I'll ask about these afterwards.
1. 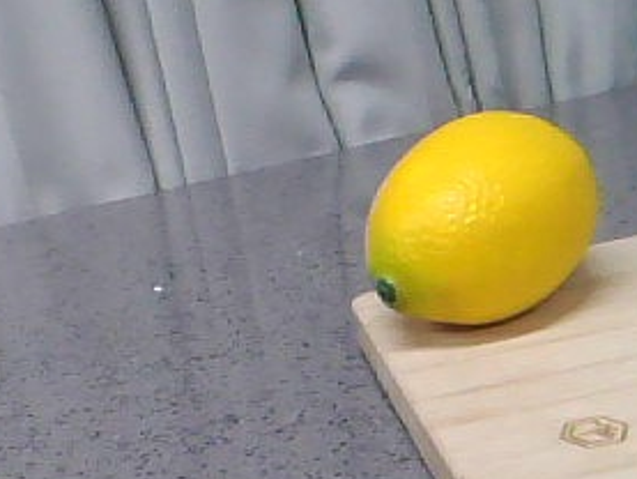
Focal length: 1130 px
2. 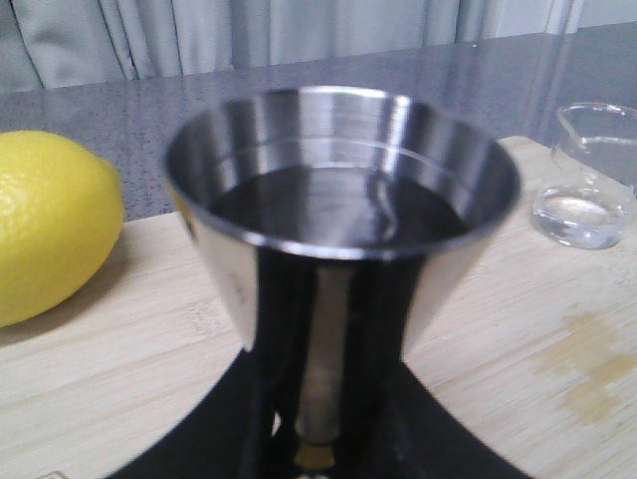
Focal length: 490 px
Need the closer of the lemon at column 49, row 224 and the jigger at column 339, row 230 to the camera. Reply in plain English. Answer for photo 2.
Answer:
The jigger, by the look of it.
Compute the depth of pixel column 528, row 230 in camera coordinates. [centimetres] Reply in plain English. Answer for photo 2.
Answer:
26.9 centimetres.
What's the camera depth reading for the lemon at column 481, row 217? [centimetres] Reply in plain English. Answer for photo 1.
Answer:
Roughly 36.2 centimetres from the viewpoint.
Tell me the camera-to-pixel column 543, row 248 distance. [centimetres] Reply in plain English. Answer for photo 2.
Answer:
25.3 centimetres.
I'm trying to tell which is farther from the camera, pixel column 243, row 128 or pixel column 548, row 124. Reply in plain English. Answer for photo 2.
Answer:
The more distant is pixel column 548, row 124.
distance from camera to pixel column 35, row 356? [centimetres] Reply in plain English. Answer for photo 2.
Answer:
Its depth is about 18.1 centimetres.
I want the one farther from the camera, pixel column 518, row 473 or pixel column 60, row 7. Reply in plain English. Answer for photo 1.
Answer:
Probably pixel column 60, row 7.
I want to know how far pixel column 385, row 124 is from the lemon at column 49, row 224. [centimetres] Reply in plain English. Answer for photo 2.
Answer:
My estimate is 13.7 centimetres.
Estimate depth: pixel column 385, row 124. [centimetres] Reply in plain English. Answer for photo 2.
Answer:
Roughly 9.2 centimetres from the viewpoint.
